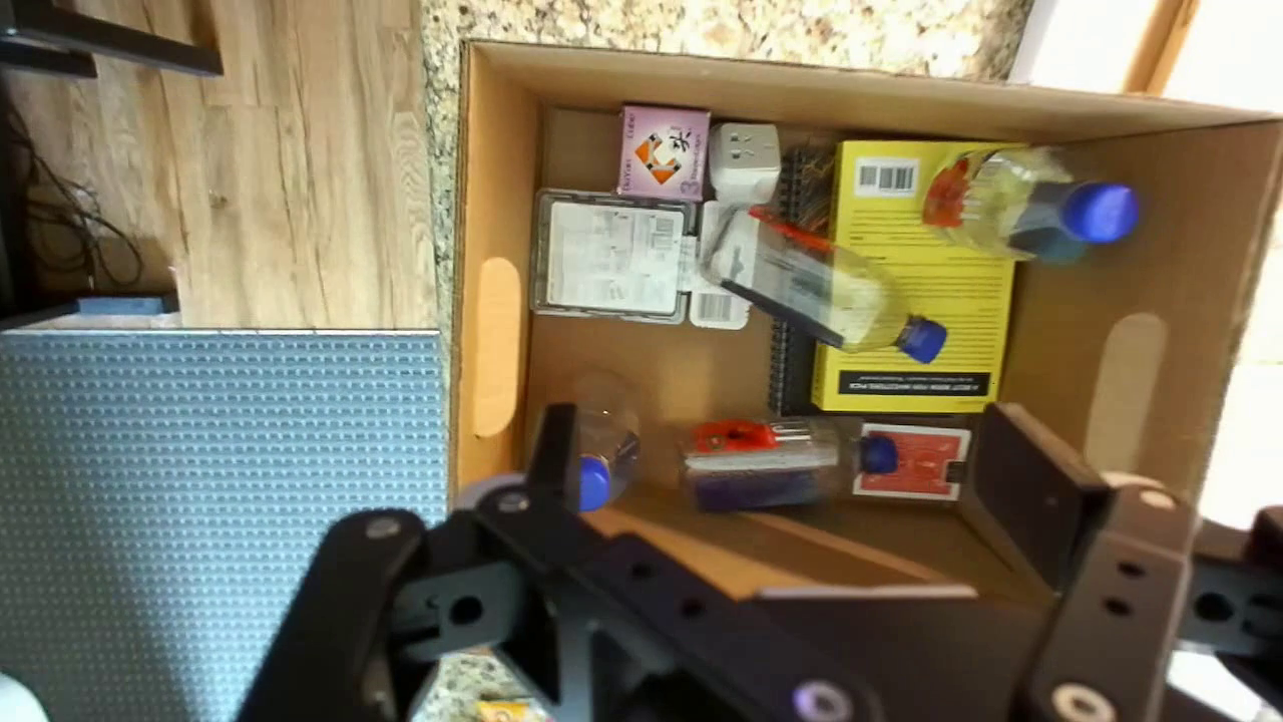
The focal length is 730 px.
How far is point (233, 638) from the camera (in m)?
1.67
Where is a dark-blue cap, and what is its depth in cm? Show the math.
Pixel: (1103, 212)
Endpoints: (1100, 183), (1100, 243)
Span in the image = 243 - 183 = 60 px
Real span ≈ 3.1 cm
Distance from the camera = focal length · real span / span in the image = 730 · 3.1 / 60 = 37.7 cm
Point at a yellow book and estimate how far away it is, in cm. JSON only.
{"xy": [955, 279], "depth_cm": 56.9}
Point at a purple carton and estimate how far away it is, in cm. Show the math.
Pixel: (666, 131)
Endpoints: (621, 149), (704, 156)
Span in the image = √((704 - 621)² + (156 - 149)²) = 83 px
Real span ≈ 5.9 cm
Distance from the camera = focal length · real span / span in the image = 730 · 5.9 / 83 = 51.9 cm
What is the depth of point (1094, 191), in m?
0.38
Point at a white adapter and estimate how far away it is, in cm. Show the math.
Pixel: (742, 141)
Endpoints: (708, 162), (780, 162)
Span in the image = 780 - 708 = 72 px
Real span ≈ 5.3 cm
Distance from the camera = focal length · real span / span in the image = 730 · 5.3 / 72 = 53.7 cm
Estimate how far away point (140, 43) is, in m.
1.13
